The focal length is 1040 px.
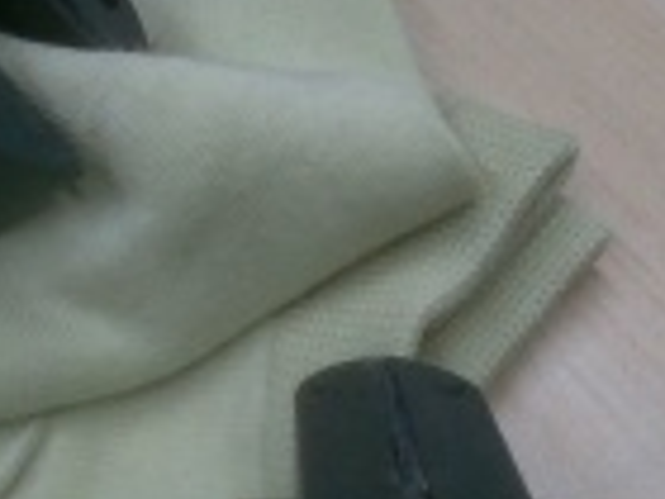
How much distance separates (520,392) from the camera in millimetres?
128

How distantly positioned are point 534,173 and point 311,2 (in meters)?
0.04

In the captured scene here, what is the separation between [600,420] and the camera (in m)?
0.12

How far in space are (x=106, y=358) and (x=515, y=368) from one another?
5.0 cm

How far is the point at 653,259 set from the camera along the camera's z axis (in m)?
0.14

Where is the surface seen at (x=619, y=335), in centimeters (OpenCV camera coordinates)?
(3.6, 1.1, 13.1)

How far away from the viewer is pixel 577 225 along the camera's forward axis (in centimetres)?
13.8

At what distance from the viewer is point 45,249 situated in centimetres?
12.1

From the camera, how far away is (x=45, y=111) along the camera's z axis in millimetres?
113

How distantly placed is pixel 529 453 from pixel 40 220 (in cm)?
6.4

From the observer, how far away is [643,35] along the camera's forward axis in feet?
0.52

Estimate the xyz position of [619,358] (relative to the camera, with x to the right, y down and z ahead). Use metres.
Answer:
(0.035, 0.014, 0.129)

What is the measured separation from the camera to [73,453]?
0.11m

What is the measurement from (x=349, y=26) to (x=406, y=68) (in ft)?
0.04

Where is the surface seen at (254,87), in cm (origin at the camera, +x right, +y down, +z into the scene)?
(-0.9, -1.7, 11.3)

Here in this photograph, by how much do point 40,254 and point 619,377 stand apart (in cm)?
7.2

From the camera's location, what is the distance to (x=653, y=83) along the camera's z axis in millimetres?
153

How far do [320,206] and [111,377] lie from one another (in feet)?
0.10
